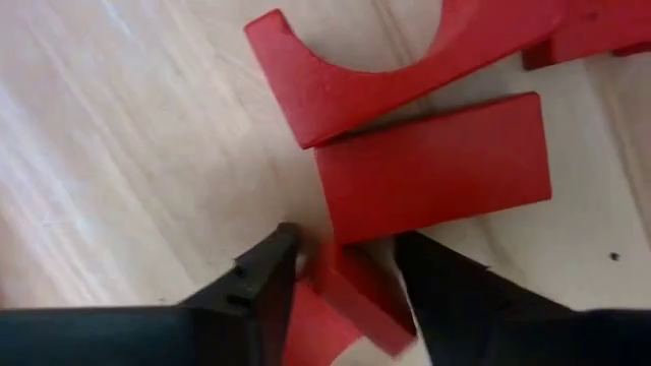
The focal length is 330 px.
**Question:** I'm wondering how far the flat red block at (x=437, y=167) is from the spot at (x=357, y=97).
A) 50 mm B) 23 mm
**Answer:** B)

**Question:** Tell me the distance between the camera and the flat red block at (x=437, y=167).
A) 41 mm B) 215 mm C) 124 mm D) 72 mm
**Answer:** D)

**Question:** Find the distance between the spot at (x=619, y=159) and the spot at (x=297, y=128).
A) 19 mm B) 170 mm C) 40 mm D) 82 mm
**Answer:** D)

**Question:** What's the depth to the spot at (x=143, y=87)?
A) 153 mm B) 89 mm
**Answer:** B)

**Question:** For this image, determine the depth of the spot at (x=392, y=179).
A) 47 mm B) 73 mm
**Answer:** B)

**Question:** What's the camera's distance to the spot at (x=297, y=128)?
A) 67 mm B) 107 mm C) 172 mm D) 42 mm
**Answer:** A)

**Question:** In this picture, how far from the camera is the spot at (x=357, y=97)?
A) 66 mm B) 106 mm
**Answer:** A)

